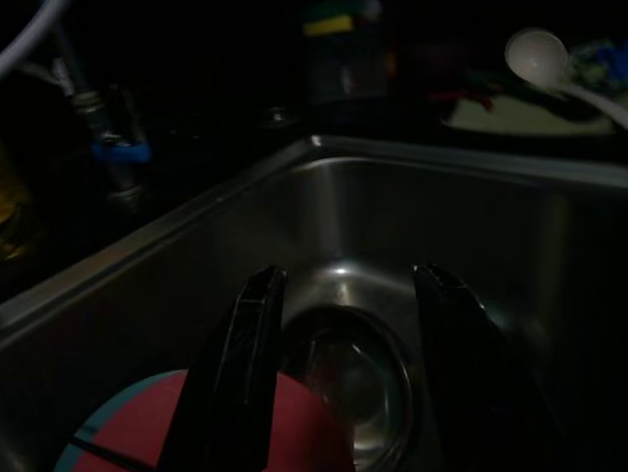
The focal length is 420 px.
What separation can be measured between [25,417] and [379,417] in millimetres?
302

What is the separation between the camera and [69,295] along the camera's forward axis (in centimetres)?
38.7

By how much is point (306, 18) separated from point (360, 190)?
29.0 centimetres

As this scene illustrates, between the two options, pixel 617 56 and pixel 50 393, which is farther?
pixel 617 56

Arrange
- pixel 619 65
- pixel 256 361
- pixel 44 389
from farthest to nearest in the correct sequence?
pixel 619 65
pixel 44 389
pixel 256 361

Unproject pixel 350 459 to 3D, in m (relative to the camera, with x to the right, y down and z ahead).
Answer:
(0.030, 0.185, 0.346)

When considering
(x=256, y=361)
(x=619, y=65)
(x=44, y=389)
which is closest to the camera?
(x=256, y=361)

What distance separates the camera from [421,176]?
20.10 inches

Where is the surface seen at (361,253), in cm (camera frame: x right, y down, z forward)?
(6.9, 2.5, 59.9)

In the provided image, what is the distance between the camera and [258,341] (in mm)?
79

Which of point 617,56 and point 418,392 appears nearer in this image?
point 418,392

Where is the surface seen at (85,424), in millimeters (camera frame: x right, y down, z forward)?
(-203, 168, 373)

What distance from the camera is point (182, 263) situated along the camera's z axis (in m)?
0.454

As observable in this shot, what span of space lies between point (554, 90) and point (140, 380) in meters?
0.593

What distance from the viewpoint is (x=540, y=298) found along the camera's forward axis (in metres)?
0.445

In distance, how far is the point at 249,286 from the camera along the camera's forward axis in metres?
0.097

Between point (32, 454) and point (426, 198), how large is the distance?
464 millimetres

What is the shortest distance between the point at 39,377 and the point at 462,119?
52.2cm

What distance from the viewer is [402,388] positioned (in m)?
0.385

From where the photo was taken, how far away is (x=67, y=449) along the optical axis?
1.130ft

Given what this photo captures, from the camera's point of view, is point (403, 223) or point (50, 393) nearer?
point (50, 393)

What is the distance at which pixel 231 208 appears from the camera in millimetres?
495

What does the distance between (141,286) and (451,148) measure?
1.252 feet
